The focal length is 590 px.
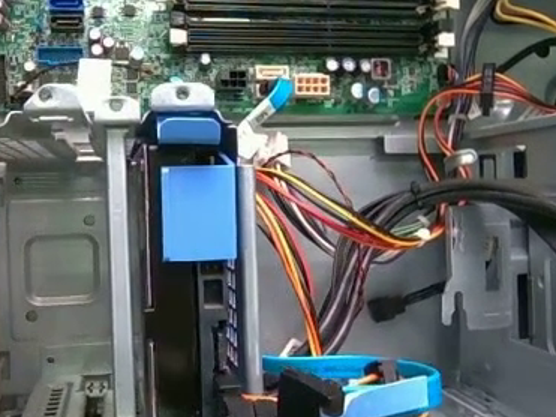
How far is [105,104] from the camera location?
15.5cm

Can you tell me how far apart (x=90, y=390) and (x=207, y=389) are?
0.137 m

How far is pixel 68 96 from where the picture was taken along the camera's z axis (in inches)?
5.94

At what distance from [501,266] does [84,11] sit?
0.795ft

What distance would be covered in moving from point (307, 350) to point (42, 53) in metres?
0.189

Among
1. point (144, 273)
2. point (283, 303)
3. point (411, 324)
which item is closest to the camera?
point (144, 273)

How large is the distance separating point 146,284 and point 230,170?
3.9 centimetres

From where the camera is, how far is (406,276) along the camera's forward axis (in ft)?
1.157

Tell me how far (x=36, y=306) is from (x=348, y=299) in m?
0.159

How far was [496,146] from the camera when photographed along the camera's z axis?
0.312m

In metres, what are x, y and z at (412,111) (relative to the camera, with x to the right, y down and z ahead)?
(0.074, -0.054, 0.338)

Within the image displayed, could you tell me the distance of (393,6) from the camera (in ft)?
1.071

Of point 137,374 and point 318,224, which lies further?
point 318,224

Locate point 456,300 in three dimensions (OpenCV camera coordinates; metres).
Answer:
(0.088, 0.046, 0.305)

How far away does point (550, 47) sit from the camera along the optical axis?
1.215 ft

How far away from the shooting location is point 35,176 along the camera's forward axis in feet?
0.970

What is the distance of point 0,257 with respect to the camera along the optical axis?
0.292 m

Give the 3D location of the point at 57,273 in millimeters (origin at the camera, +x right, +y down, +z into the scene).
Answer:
(-115, 34, 300)

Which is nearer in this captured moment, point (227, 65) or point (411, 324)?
point (227, 65)

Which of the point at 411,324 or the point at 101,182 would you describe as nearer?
the point at 101,182

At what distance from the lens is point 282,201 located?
0.301m

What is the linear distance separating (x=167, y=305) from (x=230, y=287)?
19 millimetres

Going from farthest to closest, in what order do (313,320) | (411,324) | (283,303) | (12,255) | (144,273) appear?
(411,324) > (283,303) > (12,255) > (313,320) > (144,273)
